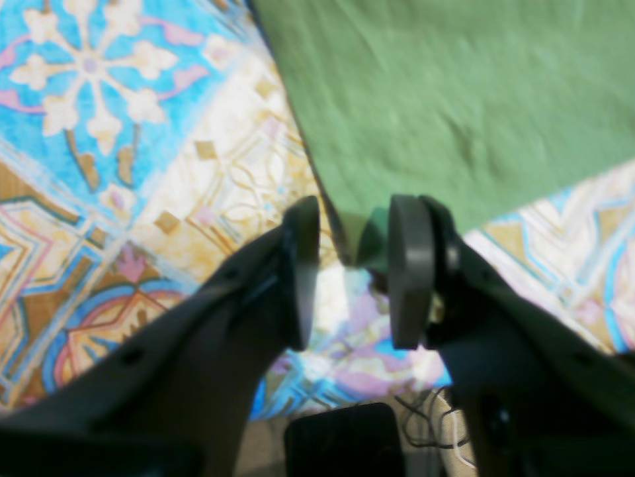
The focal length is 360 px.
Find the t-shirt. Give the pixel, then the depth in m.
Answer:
(499, 100), 0.145 m

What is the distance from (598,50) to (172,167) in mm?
187

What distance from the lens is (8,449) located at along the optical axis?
4.4cm

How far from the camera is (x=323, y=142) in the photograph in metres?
0.148

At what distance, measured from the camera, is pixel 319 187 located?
0.151 metres

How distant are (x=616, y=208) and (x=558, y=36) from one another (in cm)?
8.1

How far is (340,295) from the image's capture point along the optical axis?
0.507 feet

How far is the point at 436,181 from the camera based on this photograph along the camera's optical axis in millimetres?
149

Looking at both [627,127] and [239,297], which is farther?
[627,127]

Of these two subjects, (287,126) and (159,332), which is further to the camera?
(287,126)

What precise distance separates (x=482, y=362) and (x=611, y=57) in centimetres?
15.5

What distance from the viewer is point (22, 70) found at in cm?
15.0

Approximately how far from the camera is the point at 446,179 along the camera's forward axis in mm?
149

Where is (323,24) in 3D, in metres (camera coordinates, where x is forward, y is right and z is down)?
(0.144, 0.003, -0.085)

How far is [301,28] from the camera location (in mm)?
145

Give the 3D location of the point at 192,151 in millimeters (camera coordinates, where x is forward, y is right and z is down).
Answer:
(151, -49, -35)

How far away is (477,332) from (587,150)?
0.407ft
